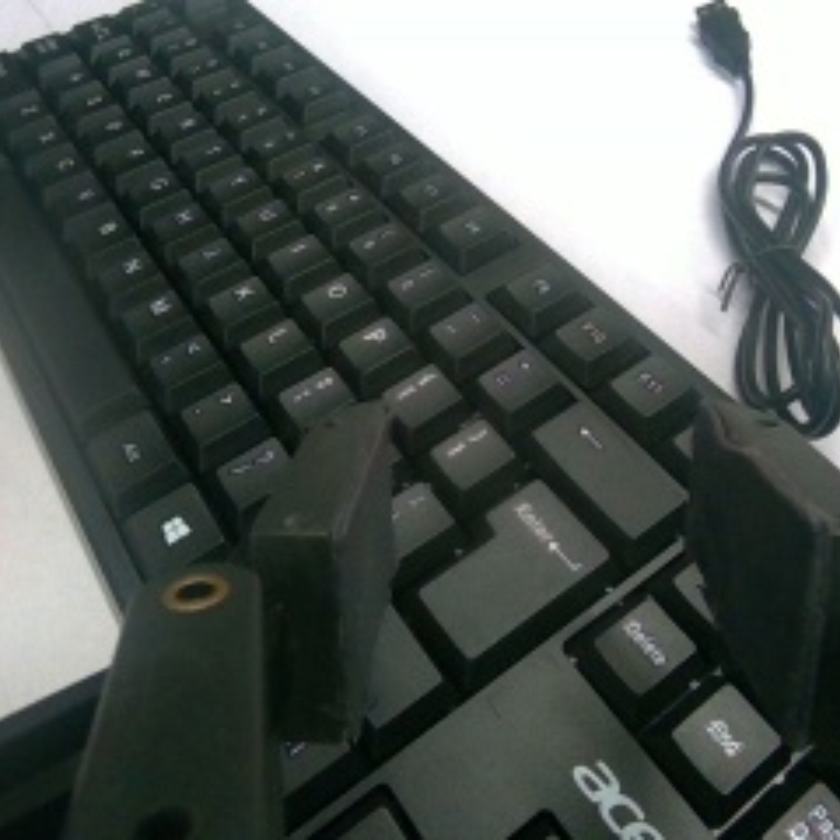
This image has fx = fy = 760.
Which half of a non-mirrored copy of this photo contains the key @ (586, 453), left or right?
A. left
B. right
B. right
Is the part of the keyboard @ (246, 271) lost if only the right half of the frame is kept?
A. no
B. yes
B. yes
